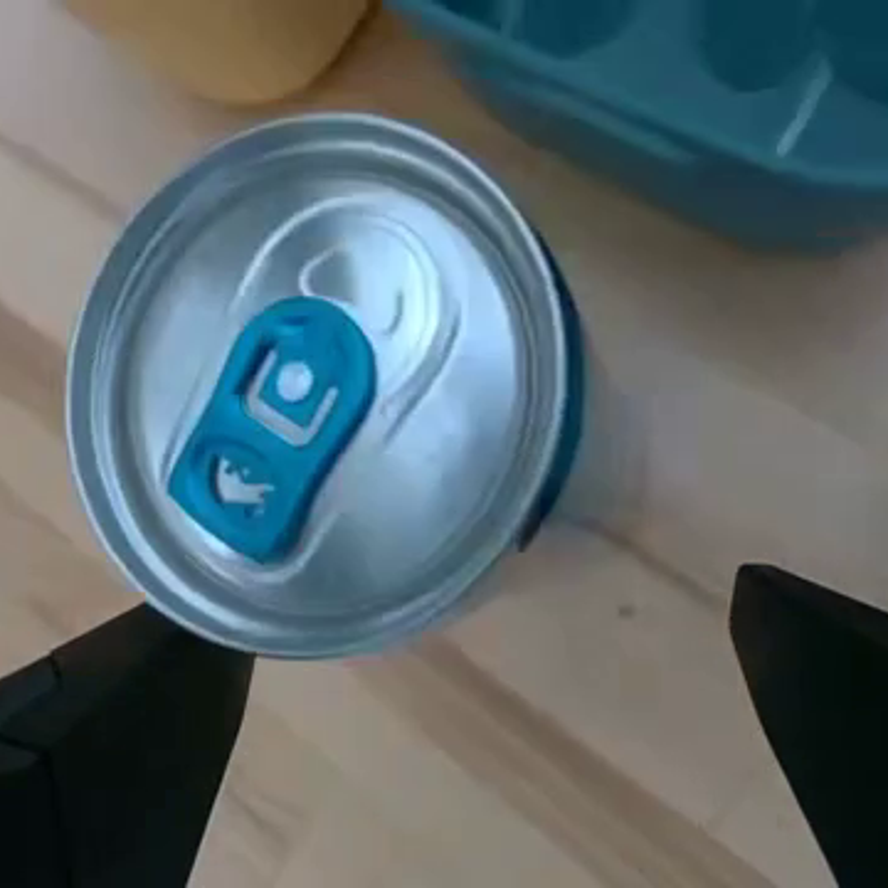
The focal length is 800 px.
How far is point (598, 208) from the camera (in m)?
0.204
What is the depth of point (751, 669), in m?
0.101
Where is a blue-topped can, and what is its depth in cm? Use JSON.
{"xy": [326, 371], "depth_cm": 7.8}
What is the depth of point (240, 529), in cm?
7.9
